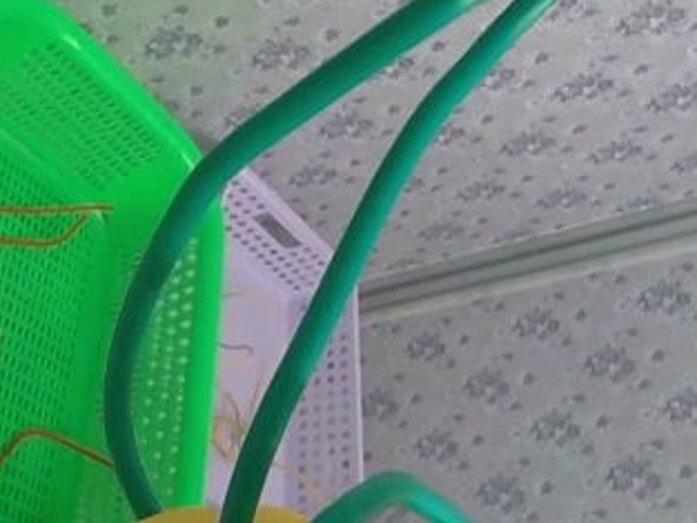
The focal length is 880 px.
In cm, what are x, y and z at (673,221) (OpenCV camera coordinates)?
(33.0, -4.2, 95.7)

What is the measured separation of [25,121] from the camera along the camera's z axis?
1.976 feet

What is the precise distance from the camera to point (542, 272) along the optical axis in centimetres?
101.2

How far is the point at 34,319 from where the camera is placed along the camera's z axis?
59.2cm

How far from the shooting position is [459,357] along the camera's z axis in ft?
3.371

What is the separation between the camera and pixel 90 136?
626 mm

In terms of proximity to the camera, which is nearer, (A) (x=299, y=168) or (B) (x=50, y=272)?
(B) (x=50, y=272)

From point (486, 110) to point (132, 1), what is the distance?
0.327 m

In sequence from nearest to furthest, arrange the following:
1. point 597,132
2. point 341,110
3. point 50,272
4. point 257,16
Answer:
point 50,272 < point 257,16 < point 341,110 < point 597,132

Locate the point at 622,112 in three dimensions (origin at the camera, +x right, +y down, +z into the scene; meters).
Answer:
(0.238, -0.132, 0.809)

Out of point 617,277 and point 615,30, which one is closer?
point 615,30

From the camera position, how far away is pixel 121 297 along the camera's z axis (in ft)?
2.190

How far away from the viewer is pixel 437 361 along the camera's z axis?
1.037 m

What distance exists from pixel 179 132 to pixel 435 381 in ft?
1.635

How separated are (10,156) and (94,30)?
0.125m

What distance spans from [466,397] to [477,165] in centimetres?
27.9

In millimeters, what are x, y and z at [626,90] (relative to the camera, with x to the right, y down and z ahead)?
(233, -146, 779)

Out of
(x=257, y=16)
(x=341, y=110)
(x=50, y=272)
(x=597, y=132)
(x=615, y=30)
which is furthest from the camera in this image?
(x=597, y=132)

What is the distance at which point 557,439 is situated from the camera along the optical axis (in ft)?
3.100

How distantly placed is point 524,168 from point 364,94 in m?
0.204

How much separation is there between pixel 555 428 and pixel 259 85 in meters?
0.481

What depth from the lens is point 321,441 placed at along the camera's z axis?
863 millimetres

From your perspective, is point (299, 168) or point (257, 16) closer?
point (257, 16)
